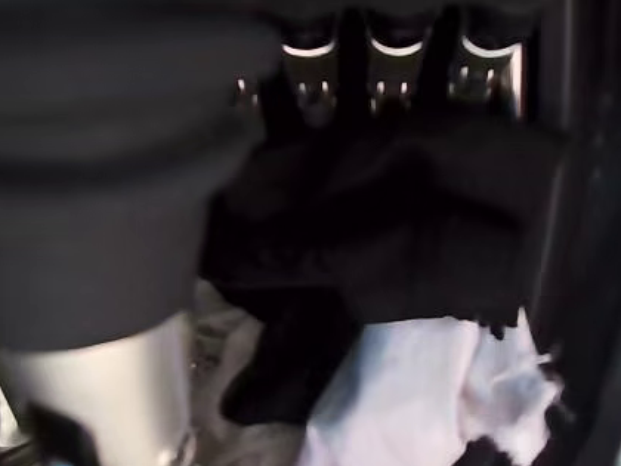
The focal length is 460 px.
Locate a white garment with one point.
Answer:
(411, 410)

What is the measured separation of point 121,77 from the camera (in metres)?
0.049

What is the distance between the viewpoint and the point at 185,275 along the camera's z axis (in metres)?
0.070

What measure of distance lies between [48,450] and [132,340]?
0.029 metres

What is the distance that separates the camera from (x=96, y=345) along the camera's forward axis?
6.8cm

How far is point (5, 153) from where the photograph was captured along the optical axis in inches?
2.01

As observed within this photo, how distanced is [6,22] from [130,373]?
4.9 centimetres

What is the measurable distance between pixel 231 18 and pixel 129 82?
0.045 ft

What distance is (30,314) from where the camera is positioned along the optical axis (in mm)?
64

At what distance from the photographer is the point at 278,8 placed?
0.070m

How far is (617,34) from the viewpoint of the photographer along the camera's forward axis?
14.0 cm

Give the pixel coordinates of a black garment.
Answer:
[382,234]

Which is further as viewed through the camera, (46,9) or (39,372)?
(39,372)

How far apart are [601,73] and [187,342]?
14.1cm

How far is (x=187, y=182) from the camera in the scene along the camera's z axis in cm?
6.0

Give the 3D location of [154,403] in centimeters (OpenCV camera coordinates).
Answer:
(-2.5, 2.8, 7.6)

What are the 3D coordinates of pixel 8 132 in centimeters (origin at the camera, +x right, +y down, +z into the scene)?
(-3.0, -1.0, 4.9)
